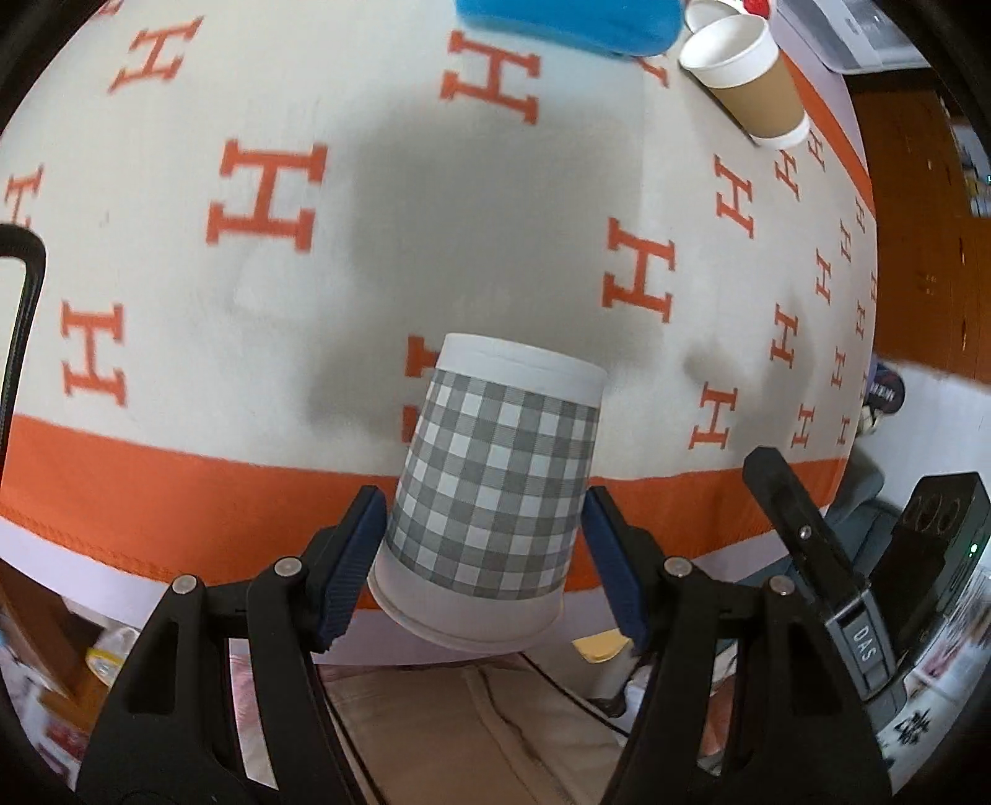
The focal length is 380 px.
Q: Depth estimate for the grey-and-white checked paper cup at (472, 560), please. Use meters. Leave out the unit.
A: 0.095
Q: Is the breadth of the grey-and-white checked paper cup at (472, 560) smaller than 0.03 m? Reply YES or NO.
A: NO
